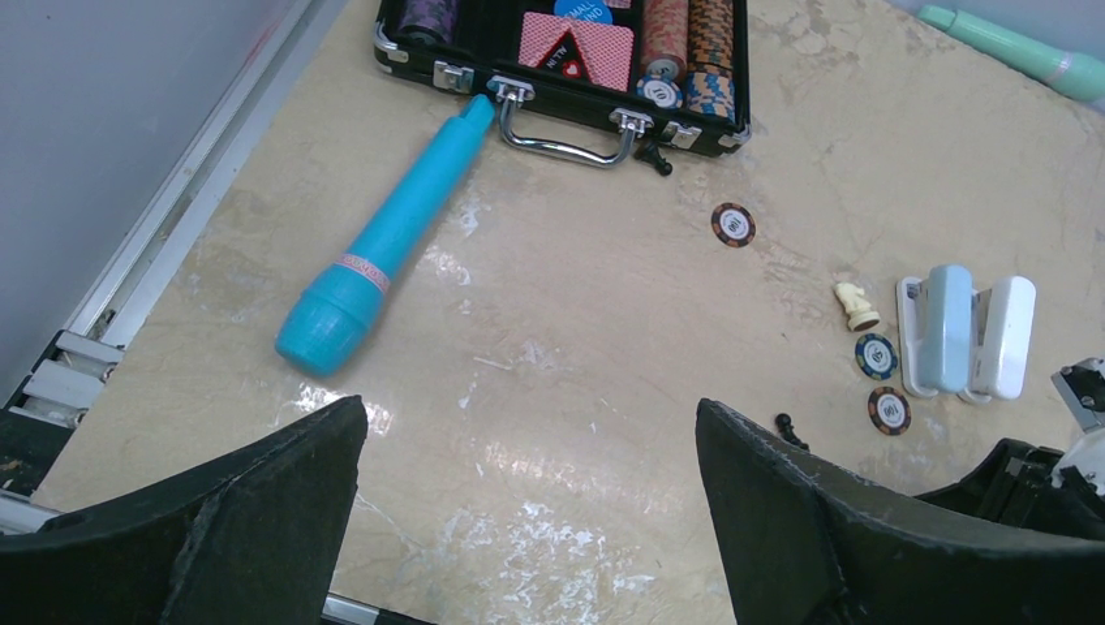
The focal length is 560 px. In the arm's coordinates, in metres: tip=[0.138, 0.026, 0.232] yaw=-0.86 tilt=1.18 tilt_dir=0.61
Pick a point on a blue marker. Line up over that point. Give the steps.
Blue marker: at (331, 318)
Spot straight below the gripper: (460, 466)
Offset right in the image ≈ -0.082 m
Offset up in the image ≈ 0.078 m
Image right, in the arm's axes = (cos(yaw), sin(yaw)) = (cos(-0.86), sin(-0.86)) = (0.652, -0.758)
Image up, in the arm's axes = (-sin(yaw), cos(yaw)) = (0.758, 0.652)
Move = offset right × image right + offset up × image up = -0.082 × (0.652, -0.758) + 0.078 × (0.758, 0.652) = (0.006, 0.113) m
Goal = tip + move = (0.138, 0.026) + (0.006, 0.113) = (0.144, 0.139) m
Length of the move = √(0.006² + 0.113²) = 0.113 m
Lined up before the move (within 0.02 m)? 0.113 ≥ 0.02, so no
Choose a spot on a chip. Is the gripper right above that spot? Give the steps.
Chip: at (888, 406)
Spot straight below the gripper: (460, 466)
Offset right in the image ≈ 0.338 m
Offset up in the image ≈ 0.051 m
Image right, in the arm's axes = (cos(yaw), sin(yaw)) = (cos(-0.86), sin(-0.86)) = (0.652, -0.758)
Image up, in the arm's axes = (-sin(yaw), cos(yaw)) = (0.758, 0.652)
Move = offset right × image right + offset up × image up = 0.338 × (0.652, -0.758) + 0.051 × (0.758, 0.652) = (0.259, -0.223) m
Goal = tip + move = (0.138, 0.026) + (0.259, -0.223) = (0.397, -0.197) m
Length of the move = √(0.259² + (-0.223)²) = 0.342 m
Lined up (within 0.02 m)? 0.342 ≥ 0.02, so no
